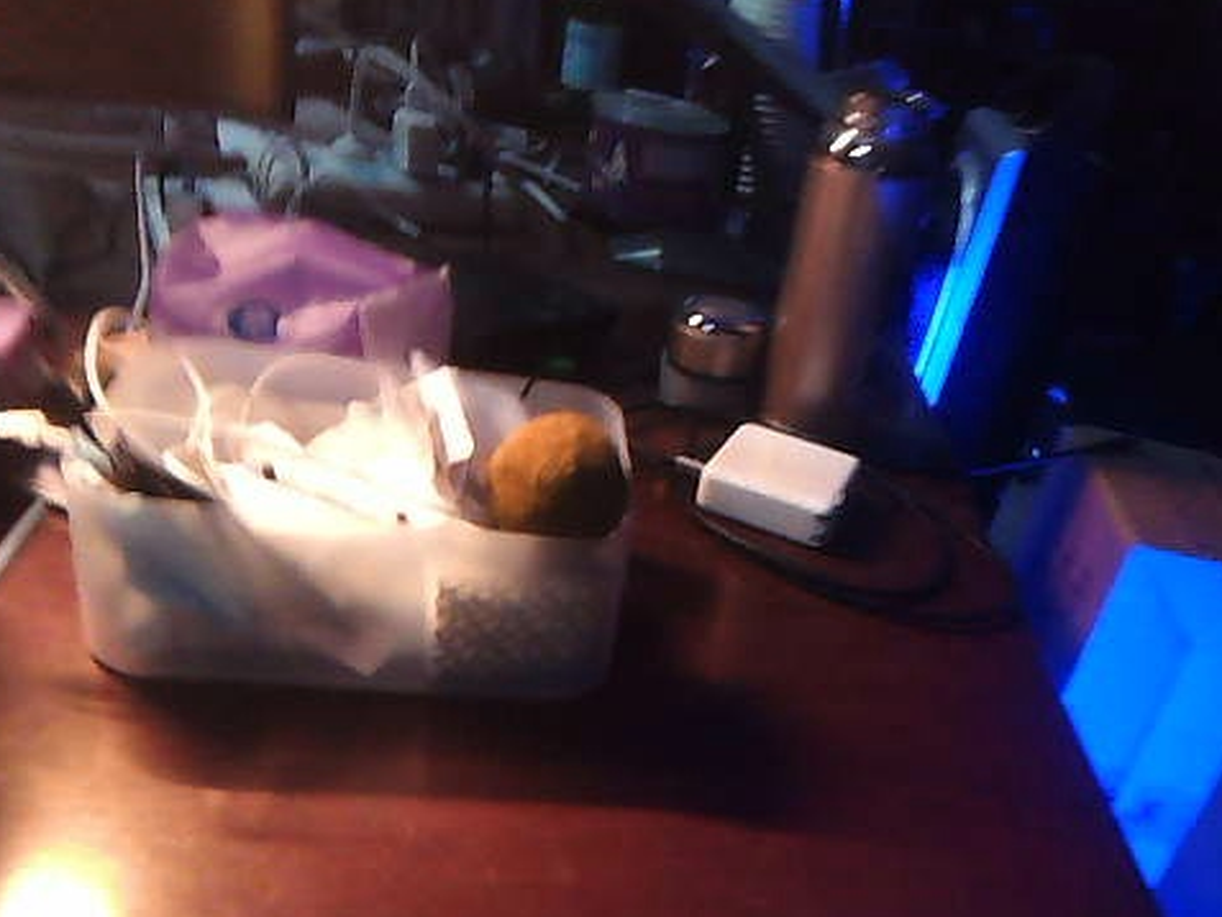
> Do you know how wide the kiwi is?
The real width of the kiwi is roughly 2.3 inches.
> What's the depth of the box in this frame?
The box appears at a camera distance of 18.6 inches.
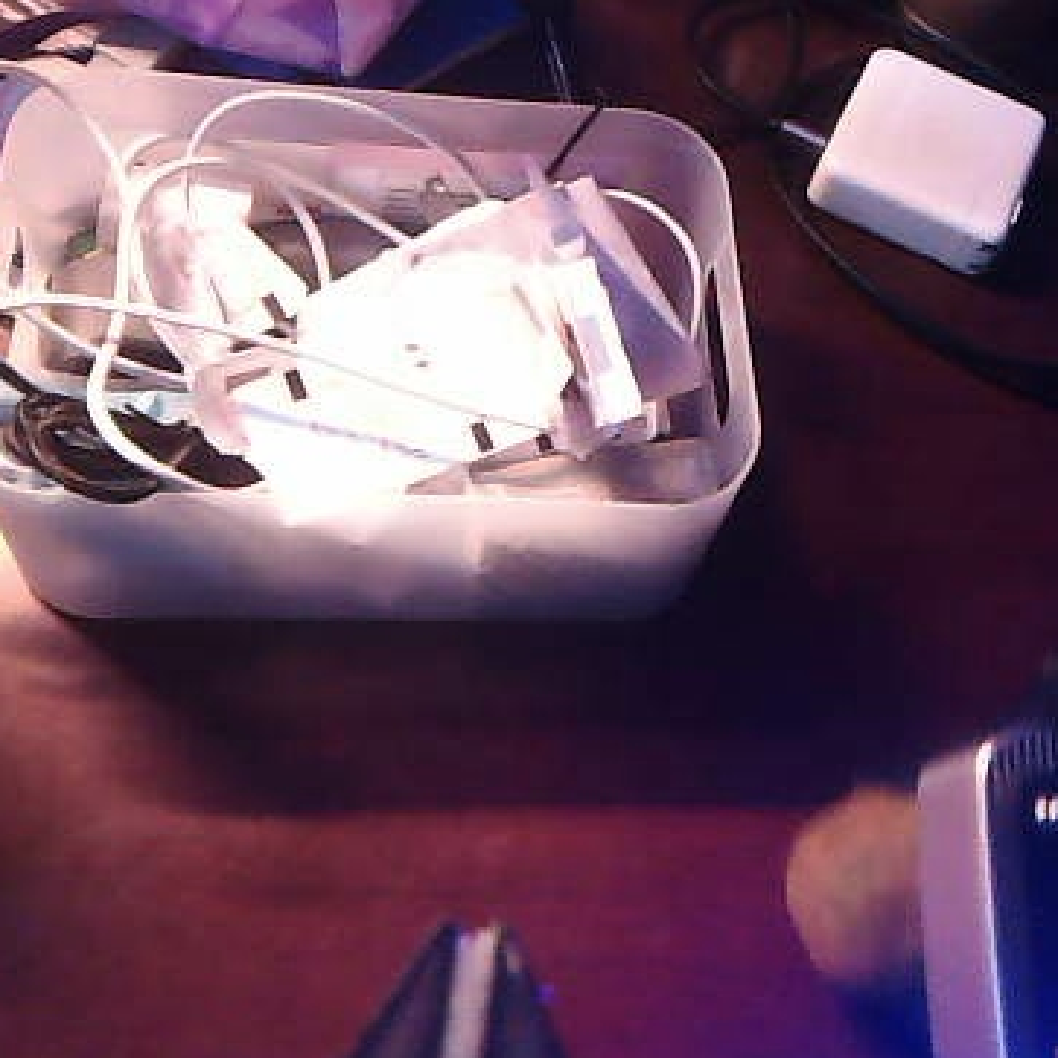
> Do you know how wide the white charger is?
The real width of the white charger is roughly 3.1 inches.
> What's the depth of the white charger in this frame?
The white charger appears at a camera distance of 21.1 inches.
